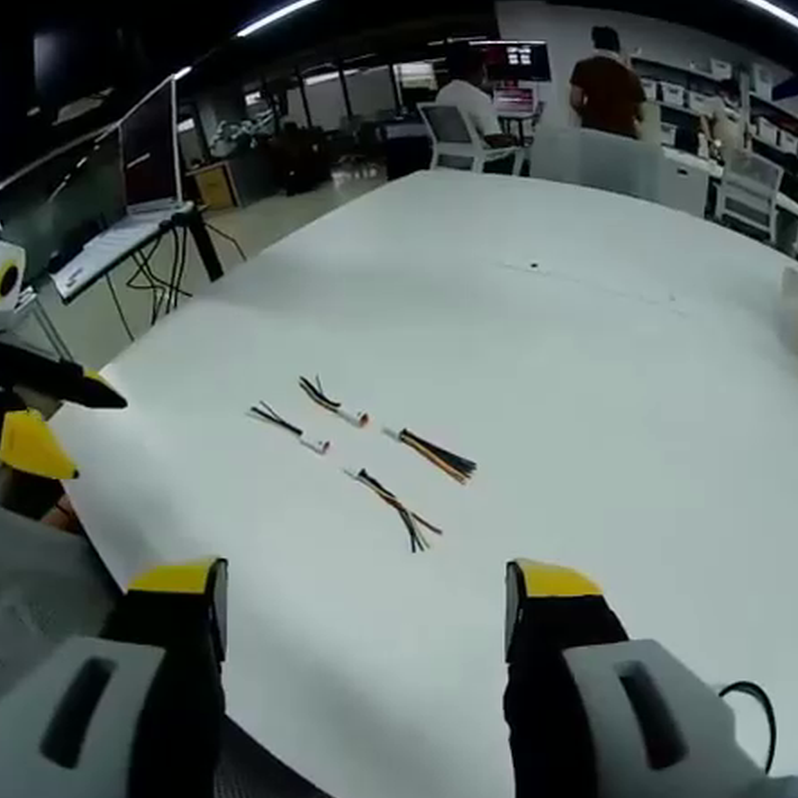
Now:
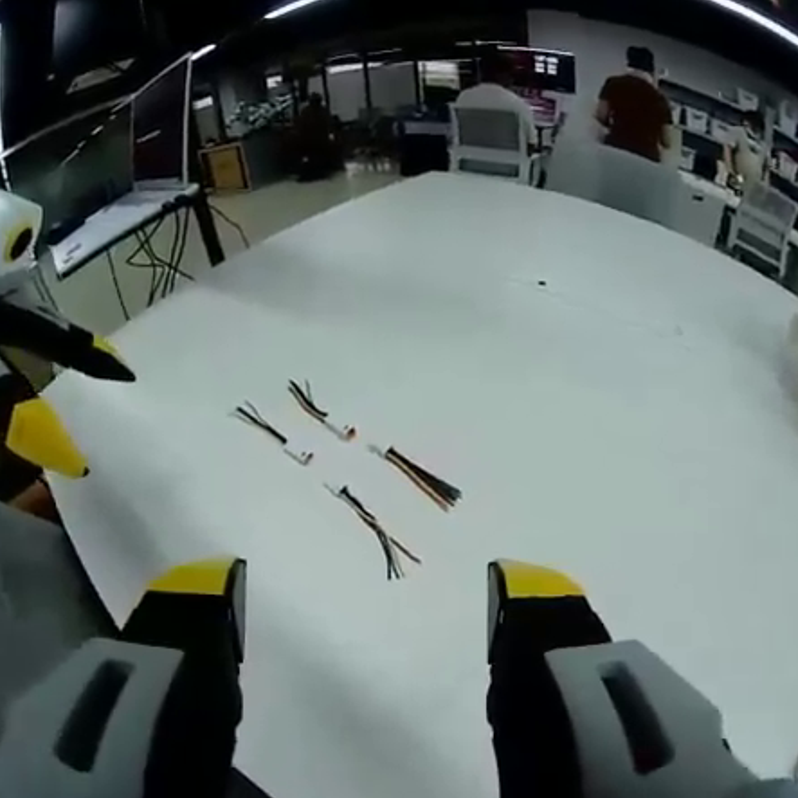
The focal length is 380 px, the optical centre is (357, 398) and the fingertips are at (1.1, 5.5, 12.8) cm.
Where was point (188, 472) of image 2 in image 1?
[206, 473]
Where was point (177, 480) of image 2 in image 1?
[196, 481]
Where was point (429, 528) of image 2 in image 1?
[448, 500]
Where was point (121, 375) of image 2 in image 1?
[115, 402]
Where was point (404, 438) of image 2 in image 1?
[416, 422]
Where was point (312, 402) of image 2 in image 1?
[323, 395]
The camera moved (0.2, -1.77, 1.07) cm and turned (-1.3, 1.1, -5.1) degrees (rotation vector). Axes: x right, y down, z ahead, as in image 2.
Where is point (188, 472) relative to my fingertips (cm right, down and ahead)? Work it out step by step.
Same point in image 1: (206, 473)
Lens distortion: too large to triangulate
Estimated depth ~ 29.9 cm
Right of the camera ~ -14.6 cm
Down from the camera ~ 6.4 cm
From the fingertips = (right, down, depth) - fingertips = (-14.6, 6.4, 29.9) - (1.1, 5.5, 12.8) = (-15.7, 0.9, 17.1) cm
Between the fingers? no
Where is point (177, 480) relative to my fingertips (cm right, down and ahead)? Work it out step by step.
Same point in image 1: (196, 481)
Lens distortion: too large to triangulate
Estimated depth ~ 29.5 cm
Right of the camera ~ -15.5 cm
Down from the camera ~ 7.0 cm
From the fingertips = (right, down, depth) - fingertips = (-15.5, 7.0, 29.5) - (1.1, 5.5, 12.8) = (-16.6, 1.5, 16.7) cm
Between the fingers? no
